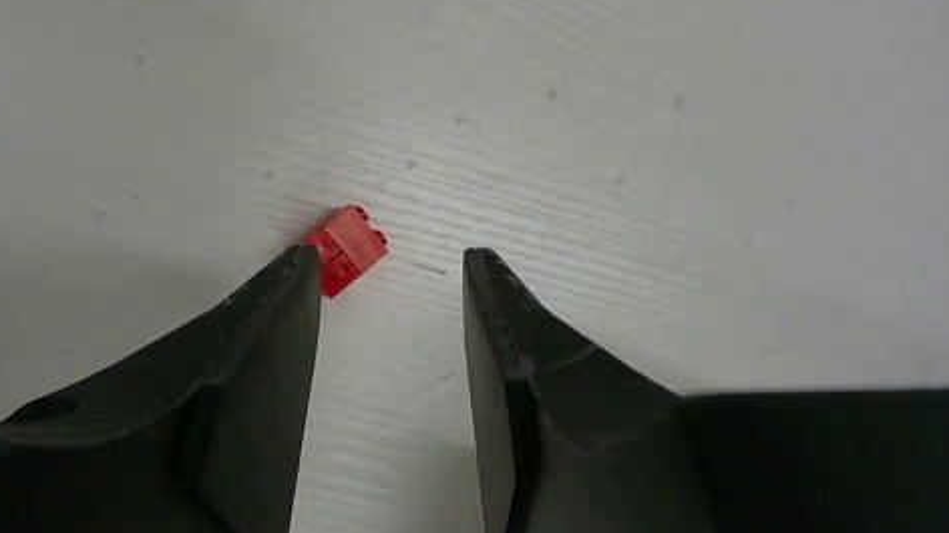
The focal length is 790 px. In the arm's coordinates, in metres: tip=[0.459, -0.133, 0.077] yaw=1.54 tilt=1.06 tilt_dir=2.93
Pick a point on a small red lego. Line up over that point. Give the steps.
Small red lego: at (350, 246)
Going straight down, the gripper lands at: (346, 270)
Gap right in the image ≈ 0.001 m
Gap up in the image ≈ 0.006 m
Image right, in the arm's axes = (cos(yaw), sin(yaw)) = (cos(1.54), sin(1.54)) = (0.031, 1.000)
Image up, in the arm's axes = (-sin(yaw), cos(yaw)) = (-1.000, 0.031)
Move = gap right · image right + gap up · image up = 0.001 · (0.031, 1.000) + 0.006 · (-1.000, 0.031) = (-0.006, 0.001) m
Target = tip + move = (0.459, -0.133) + (-0.006, 0.001) = (0.453, -0.132) m
Distance to move = √((-0.006)² + 0.001²) = 0.006 m
Lined up to begin with (within 0.02 m)? 0.006 < 0.02, so yes
